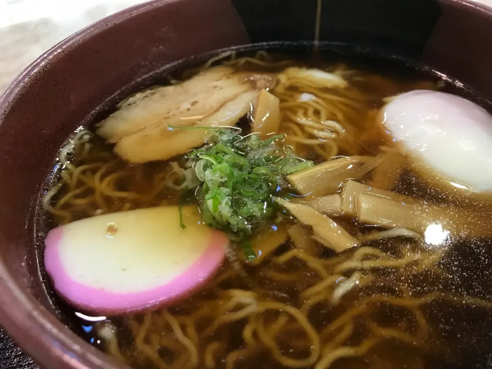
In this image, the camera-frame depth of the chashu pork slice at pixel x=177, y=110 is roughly 9 inches.
